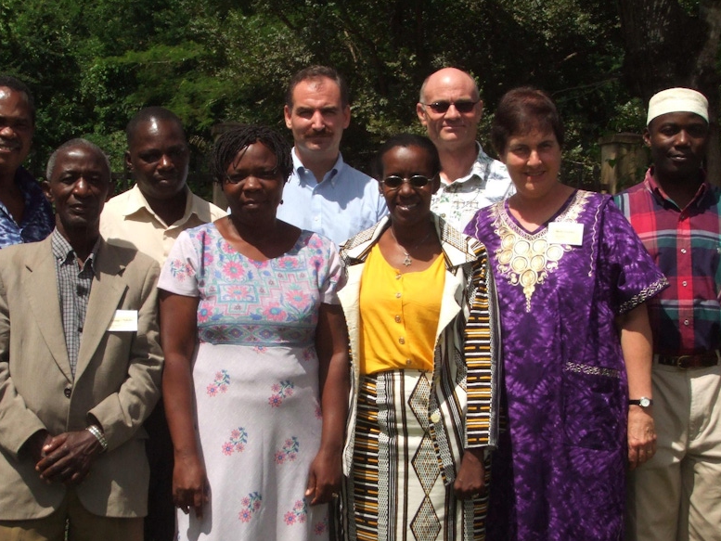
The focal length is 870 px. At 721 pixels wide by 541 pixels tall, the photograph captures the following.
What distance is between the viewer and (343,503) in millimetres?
3158

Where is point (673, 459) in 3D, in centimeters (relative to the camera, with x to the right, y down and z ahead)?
(117, 71, 329)

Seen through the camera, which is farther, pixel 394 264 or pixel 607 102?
pixel 607 102

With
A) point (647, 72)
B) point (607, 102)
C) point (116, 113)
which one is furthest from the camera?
point (116, 113)

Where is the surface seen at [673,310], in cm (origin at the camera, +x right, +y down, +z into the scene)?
(116, 15, 327)

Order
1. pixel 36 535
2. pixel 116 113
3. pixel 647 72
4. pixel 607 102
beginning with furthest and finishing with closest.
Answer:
pixel 116 113 > pixel 607 102 > pixel 647 72 > pixel 36 535

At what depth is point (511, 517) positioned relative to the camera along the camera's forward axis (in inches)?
125

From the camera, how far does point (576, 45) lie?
47.2 ft

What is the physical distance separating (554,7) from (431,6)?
1961mm

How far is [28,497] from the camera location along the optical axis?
285cm

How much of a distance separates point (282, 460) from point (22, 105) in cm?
168

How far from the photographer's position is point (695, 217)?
3.35m

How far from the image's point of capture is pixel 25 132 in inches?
130

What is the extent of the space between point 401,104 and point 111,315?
10812 mm

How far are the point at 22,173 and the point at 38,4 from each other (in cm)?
2000

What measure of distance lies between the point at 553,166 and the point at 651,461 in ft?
3.83

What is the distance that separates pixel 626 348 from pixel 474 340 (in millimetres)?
584

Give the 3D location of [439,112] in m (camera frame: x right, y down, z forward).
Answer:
(0.35, -0.70, 3.88)

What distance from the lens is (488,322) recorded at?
3042 millimetres

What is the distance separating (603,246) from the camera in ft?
10.3

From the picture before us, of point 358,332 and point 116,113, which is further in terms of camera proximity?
point 116,113

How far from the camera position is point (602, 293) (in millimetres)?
3136
